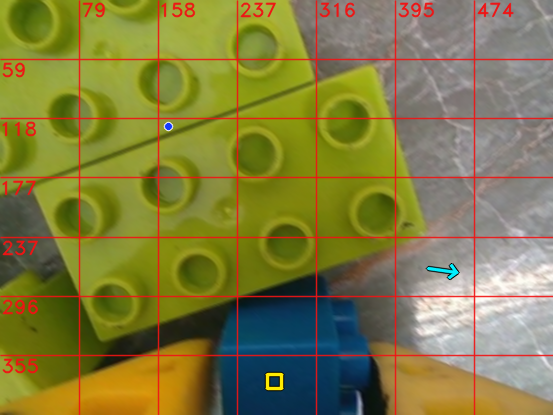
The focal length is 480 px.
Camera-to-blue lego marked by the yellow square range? approximately 0.077 m
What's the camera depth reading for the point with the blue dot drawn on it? approximately 0.082 m
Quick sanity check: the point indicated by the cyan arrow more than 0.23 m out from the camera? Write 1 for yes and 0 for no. 0
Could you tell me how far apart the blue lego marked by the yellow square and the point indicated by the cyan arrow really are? approximately 0.051 m
